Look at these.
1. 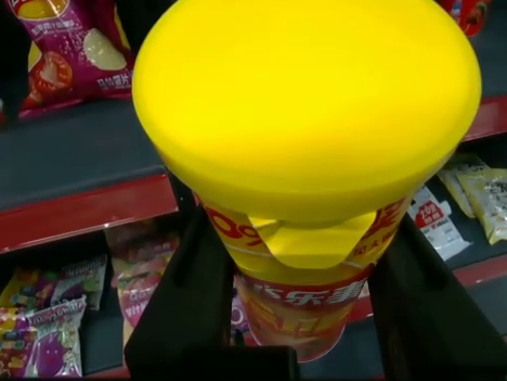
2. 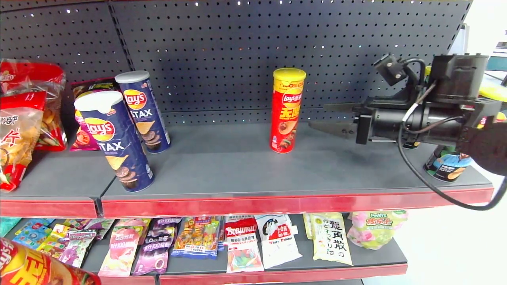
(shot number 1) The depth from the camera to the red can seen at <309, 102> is 5.6 cm.
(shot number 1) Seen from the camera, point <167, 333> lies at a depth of 6.8 cm.
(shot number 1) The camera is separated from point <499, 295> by 102.6 cm.
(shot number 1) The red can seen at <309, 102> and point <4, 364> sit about 83.8 cm from each other.
